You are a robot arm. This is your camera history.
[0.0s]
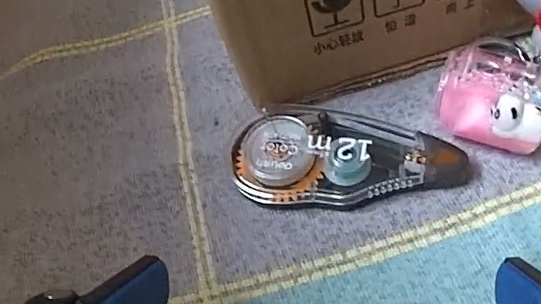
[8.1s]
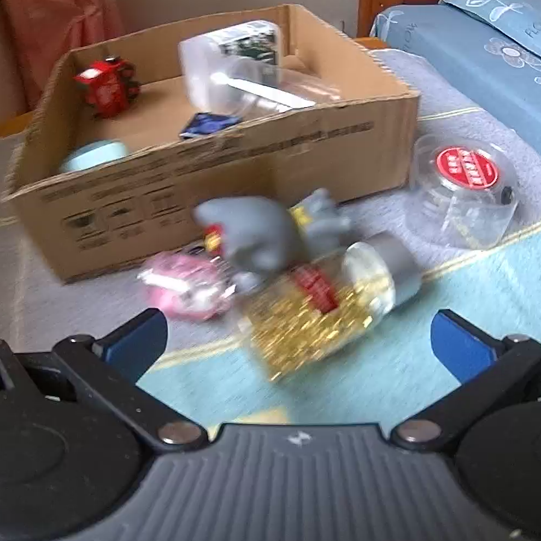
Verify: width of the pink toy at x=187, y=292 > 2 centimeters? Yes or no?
Yes.

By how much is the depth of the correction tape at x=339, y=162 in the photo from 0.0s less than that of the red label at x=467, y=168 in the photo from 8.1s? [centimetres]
7 centimeters.

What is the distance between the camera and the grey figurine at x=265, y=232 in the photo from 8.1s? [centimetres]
19 centimeters.

